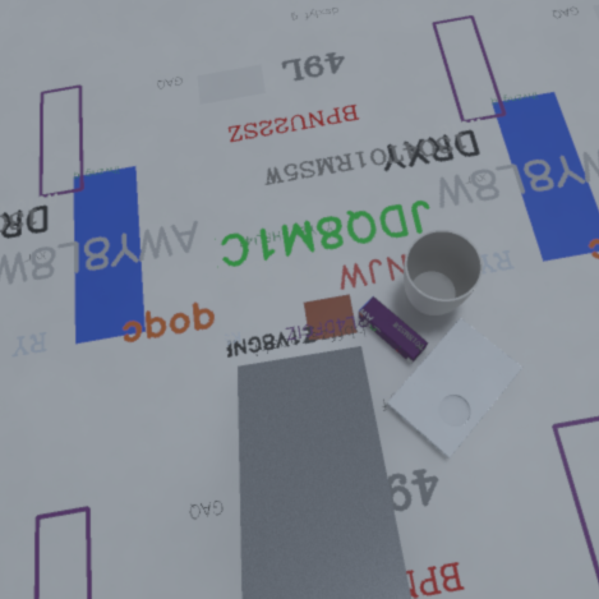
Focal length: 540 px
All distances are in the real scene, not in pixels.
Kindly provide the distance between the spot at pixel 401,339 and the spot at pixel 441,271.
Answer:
6.4 centimetres.
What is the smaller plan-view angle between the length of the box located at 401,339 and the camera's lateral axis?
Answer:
44 deg.
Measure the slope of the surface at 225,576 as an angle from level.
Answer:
0 deg.
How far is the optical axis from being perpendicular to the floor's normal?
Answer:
71 deg.
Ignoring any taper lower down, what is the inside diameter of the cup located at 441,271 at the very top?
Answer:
4.7 centimetres.
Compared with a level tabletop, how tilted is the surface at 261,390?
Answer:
20 deg.
